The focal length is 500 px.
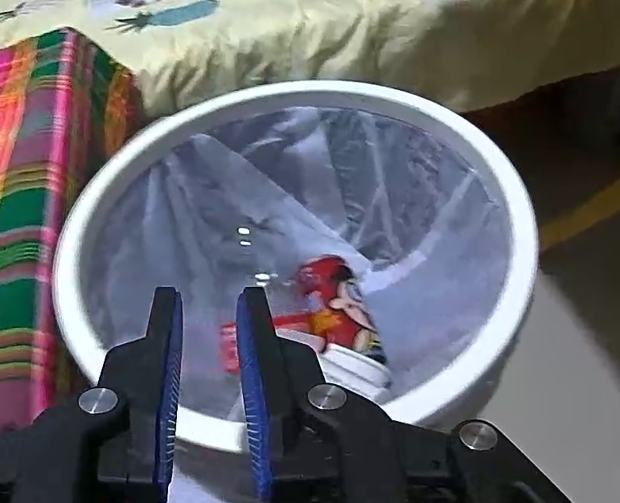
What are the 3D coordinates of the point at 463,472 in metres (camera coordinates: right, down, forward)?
(0.025, 0.034, 0.070)

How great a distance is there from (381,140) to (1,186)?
0.845ft

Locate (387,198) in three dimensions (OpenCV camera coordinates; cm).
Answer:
(5.5, -3.7, 34.9)

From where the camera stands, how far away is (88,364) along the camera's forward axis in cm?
18.9

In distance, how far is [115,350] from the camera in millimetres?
93

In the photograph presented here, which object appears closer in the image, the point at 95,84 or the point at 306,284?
the point at 306,284

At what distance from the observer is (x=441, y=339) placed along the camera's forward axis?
26.4 cm

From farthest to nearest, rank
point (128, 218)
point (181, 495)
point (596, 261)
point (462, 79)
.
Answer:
point (596, 261), point (462, 79), point (128, 218), point (181, 495)

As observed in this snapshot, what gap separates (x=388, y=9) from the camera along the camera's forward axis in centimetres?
59.8

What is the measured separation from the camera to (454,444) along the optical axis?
0.248ft

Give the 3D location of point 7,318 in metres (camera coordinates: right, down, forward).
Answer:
(-0.147, 0.038, 0.213)

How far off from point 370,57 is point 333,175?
0.332 metres

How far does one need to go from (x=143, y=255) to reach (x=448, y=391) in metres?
0.196

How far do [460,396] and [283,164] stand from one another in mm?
223

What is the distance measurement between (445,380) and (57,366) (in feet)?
0.573

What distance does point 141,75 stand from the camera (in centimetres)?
54.9

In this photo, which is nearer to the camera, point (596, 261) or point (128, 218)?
point (128, 218)

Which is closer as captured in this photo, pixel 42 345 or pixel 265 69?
pixel 42 345

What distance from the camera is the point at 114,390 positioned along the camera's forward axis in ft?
0.261

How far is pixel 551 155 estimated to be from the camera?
987 millimetres

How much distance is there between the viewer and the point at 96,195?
0.857 feet

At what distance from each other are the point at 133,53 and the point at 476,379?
57.2cm

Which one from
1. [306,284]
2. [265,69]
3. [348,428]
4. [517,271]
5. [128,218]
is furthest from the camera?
[265,69]
